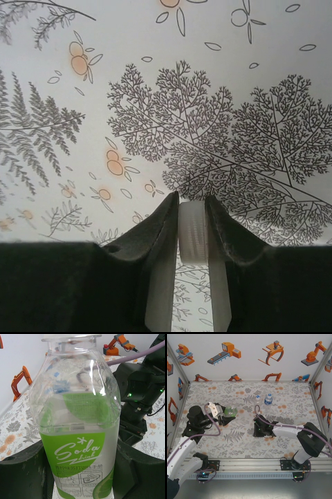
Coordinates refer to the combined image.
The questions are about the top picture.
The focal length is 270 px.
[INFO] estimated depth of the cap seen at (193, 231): 0.138 m
